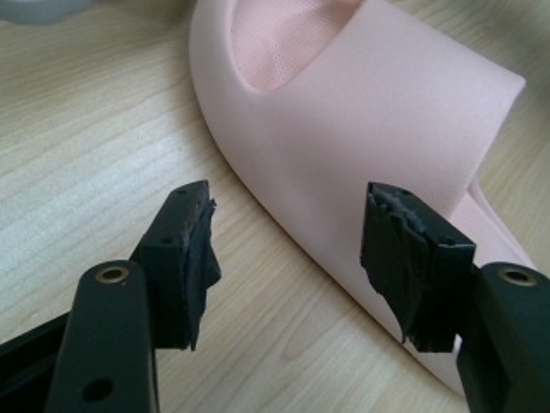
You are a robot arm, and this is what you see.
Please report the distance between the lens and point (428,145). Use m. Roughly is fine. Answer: About 0.14 m.
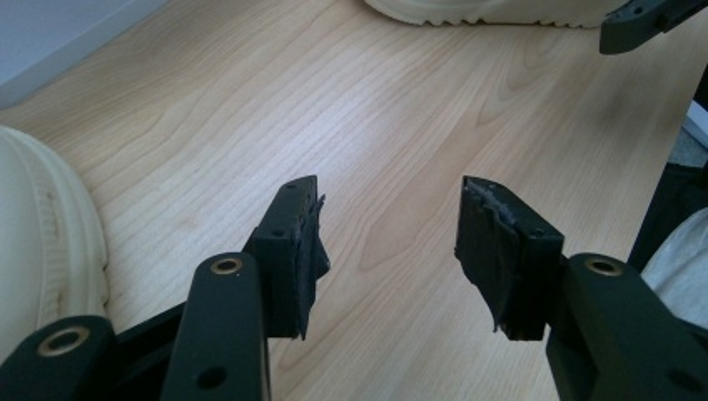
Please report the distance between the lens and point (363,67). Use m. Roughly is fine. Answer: About 0.23 m.
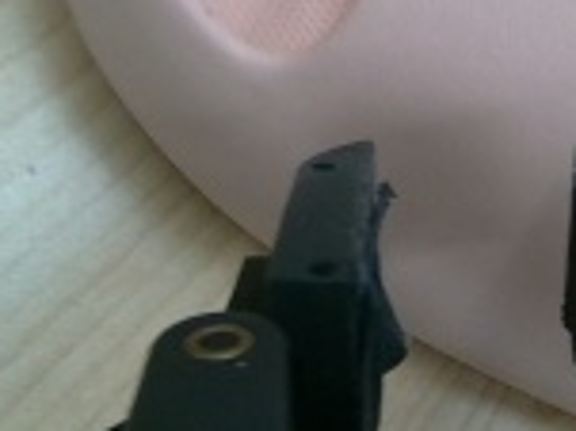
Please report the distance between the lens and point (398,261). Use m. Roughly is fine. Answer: About 0.13 m.
